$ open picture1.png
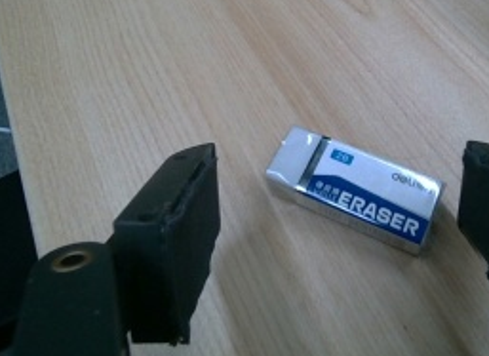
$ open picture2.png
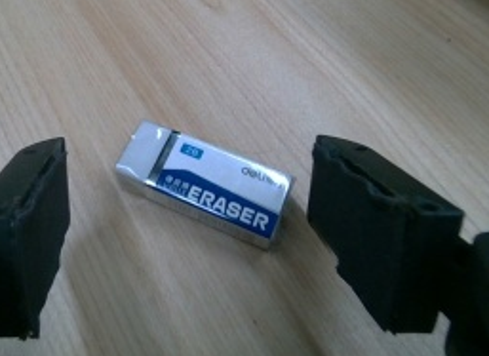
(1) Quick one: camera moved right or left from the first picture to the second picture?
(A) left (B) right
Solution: (B) right
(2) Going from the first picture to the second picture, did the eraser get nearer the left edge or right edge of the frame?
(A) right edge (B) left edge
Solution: (B) left edge
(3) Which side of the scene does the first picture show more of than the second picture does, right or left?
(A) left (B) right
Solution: (A) left
